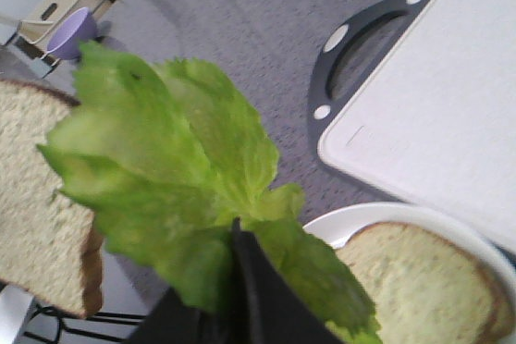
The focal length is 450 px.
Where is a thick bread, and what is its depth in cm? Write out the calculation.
Location: (31, 239)
Endpoints: (14, 81), (32, 292)
Size in pixels = √((32 − 14)² + (292 − 81)²) = 212 px
True size ≈ 13.2 cm
Distance = focal length × true size / size in pixels = 450 × 13.2 / 212 = 28.0 cm
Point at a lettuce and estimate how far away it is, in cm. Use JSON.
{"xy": [163, 148], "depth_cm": 10.2}
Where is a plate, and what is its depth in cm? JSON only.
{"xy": [334, 227], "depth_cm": 33.6}
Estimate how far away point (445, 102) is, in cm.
35.7
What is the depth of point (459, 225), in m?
0.274
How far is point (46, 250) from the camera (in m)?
0.280
